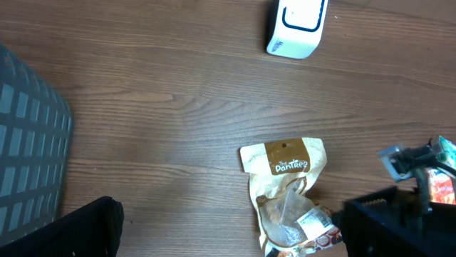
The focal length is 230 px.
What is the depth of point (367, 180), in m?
0.465
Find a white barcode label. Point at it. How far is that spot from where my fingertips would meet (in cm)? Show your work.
Where the fingertips would meet: pixel (226, 211), depth ≈ 9.5 cm
White barcode label: pixel (315, 223), depth ≈ 36.7 cm
Forward = object depth - fingertip depth = 36.7 - 9.5 = 27.2 cm
Right of the fingertips ≈ 13.9 cm
Down from the fingertips ≈ 11.6 cm
Straight-line distance = √(forward² + right² + down²) = √(27.2² + 13.9² + 11.6²) = 32.7 cm
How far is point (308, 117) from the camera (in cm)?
46.1
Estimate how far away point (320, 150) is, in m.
0.413
